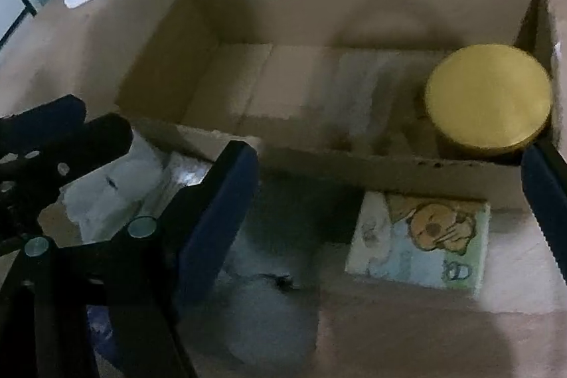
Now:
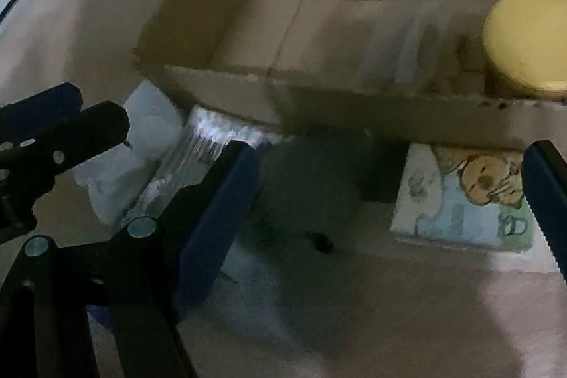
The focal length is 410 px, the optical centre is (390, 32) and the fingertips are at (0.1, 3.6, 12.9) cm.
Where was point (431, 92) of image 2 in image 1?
[383, 145]
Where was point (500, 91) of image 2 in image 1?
[443, 147]
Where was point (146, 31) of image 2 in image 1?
[126, 82]
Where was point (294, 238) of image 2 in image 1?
[258, 275]
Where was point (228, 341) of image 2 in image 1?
[204, 361]
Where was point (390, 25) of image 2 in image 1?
[348, 76]
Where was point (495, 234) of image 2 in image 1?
[440, 278]
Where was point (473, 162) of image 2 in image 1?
[421, 210]
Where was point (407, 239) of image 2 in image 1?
[362, 279]
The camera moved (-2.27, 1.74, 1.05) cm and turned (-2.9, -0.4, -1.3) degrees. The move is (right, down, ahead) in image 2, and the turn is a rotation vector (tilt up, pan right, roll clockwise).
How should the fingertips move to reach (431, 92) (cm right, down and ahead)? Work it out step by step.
Match in image 1: (383, 145)
Lens distortion: small
Without the rotation = (383, 145) rotated by (2.9, 0.4, 1.3) degrees = (384, 123)
Disparity in x = 384 − 431 = -47 px
Pixels from centre = 384 − 390 = -6 px
Depth = (focal length × move right − pixels from centre × move ahead) ÷ disparity = (410 × (-2.27) − (-6) × 1.05) ÷ (-47) = (-930.7 − (-6.3)) ÷ (-47) = -924.4 ÷ (-47) = 19.7 cm
Right of the camera = (x − centre x) × depth ÷ focal length = (431 − 390) × 19.7 ÷ 410 = 2.0 cm
Down from the camera = (y − centre y) × depth ÷ focal length = (92 − 32) × 19.7 ÷ 410 = 2.9 cm
From the fingertips = (right, down, depth) − fingertips = (2.0, 2.9, 19.7) − (0.1, 3.6, 12.9) = (1.9, -0.7, 6.8) cm
Would closing now pinch that exact spot? no
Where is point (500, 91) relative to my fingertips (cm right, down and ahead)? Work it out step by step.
Match in image 1: (443, 147)
Lens distortion: small
Without the rotation = (443, 147) rotated by (2.9, 0.4, 1.3) degrees = (443, 126)
Disparity in x = 443 − 500 = -57 px
Pixels from centre = 443 − 390 = 53 px
Depth = (focal length × move right − pixels from centre × move ahead) ÷ disparity = (410 × (-2.27) − 53 × 1.05) ÷ (-57) = (-930.7 − 55.65) ÷ (-57) = -986.35 ÷ (-57) = 17.3 cm
Right of the camera ≈ 4.8 cm
Down from the camera ≈ 2.6 cm
From the fingertips = (right, down, depth) − fingertips = (4.8, 2.6, 17.3) − (0.1, 3.6, 12.9) = (4.7, -1.0, 4.4) cm
Would closing now pinch that exact spot? no
